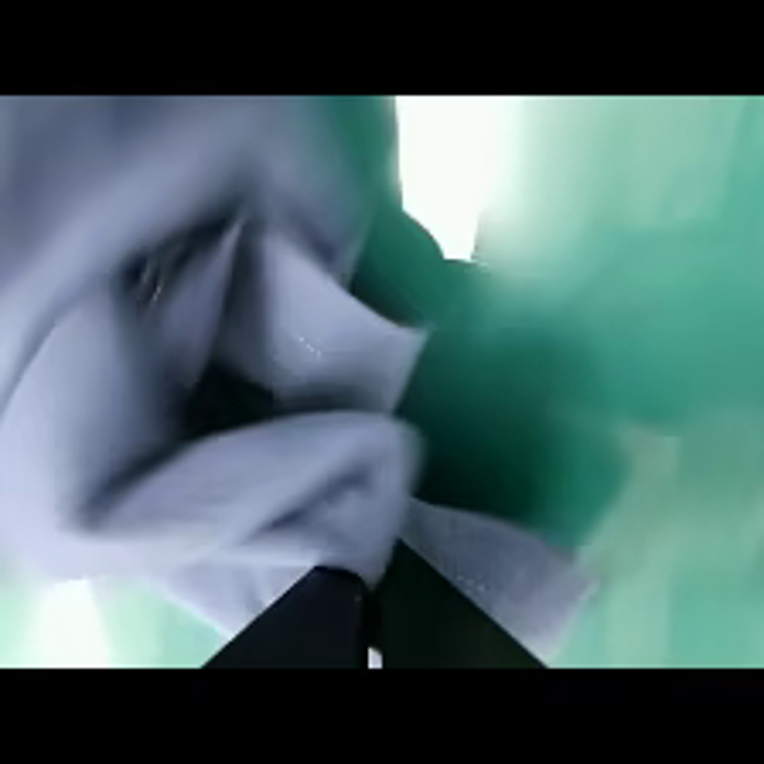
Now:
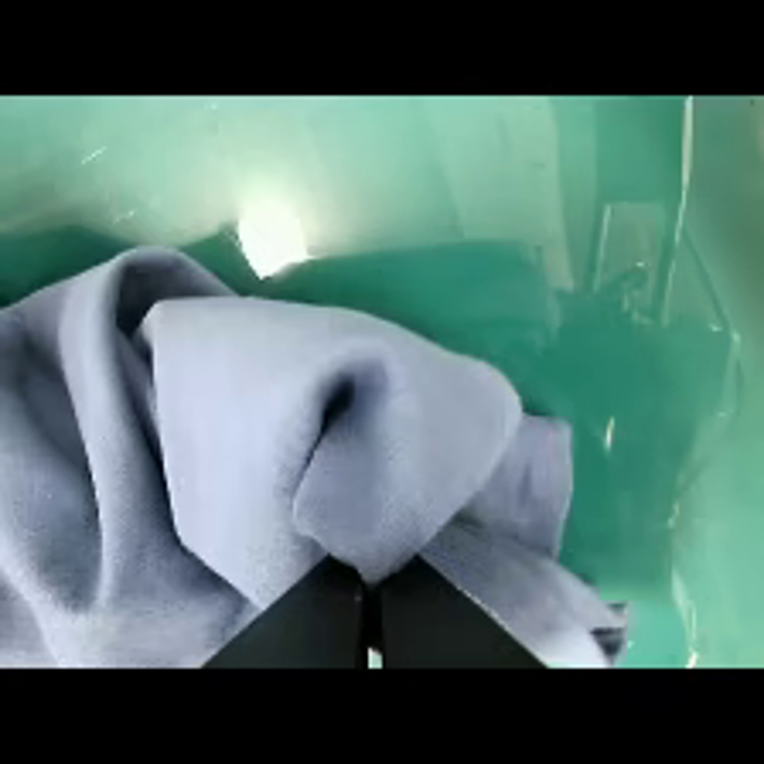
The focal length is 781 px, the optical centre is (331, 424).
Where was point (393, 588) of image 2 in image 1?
on the gripper
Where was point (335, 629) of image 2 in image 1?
on the gripper
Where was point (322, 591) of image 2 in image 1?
on the gripper
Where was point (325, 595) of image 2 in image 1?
on the gripper
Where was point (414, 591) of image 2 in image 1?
on the gripper
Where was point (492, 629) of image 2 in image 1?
on the gripper
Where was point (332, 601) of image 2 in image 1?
on the gripper
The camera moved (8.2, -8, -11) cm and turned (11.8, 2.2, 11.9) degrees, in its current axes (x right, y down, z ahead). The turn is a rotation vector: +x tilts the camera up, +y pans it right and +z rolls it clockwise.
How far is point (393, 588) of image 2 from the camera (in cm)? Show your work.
In image 1: it moves with the camera, so can't triangulate
Depth by eye ~ 15.7 cm
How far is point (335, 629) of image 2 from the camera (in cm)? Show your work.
In image 1: it moves with the camera, so can't triangulate
Depth by eye ~ 14.0 cm
